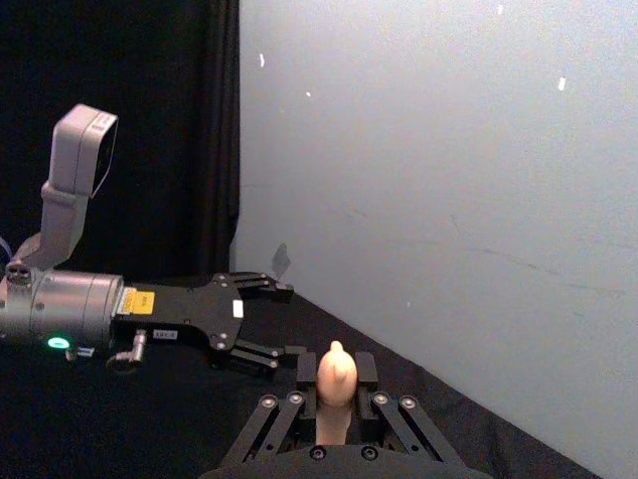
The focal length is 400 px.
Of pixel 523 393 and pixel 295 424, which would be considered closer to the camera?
pixel 295 424

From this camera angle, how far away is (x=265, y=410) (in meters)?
0.126

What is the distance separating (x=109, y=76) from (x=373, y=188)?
617 millimetres

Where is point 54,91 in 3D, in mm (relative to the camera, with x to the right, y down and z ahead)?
(-519, -292, 769)

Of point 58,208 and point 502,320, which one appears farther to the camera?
point 502,320

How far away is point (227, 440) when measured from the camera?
37.6 centimetres

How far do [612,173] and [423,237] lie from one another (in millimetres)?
220

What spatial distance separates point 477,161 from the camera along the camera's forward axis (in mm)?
457

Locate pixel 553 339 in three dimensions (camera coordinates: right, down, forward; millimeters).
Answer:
(239, 102, 401)

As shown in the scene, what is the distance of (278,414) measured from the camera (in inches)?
5.02

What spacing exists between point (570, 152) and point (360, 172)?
294 mm

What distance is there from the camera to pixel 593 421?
376 mm

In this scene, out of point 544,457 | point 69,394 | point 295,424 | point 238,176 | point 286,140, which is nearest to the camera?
point 295,424

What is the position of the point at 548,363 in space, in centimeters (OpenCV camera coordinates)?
(23.7, 12.8, 40.6)

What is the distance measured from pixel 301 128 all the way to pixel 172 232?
1.385ft

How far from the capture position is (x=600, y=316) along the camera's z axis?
1.205 ft

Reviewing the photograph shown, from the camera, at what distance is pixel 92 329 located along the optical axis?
28.3 centimetres

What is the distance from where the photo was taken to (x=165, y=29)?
2.774 ft

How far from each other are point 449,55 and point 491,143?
126mm

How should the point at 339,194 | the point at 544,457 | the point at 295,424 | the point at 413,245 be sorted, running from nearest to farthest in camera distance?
the point at 295,424
the point at 544,457
the point at 413,245
the point at 339,194

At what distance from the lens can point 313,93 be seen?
2.280 feet

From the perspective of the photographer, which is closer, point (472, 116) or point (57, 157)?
point (57, 157)

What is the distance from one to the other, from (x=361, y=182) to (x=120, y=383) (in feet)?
1.380
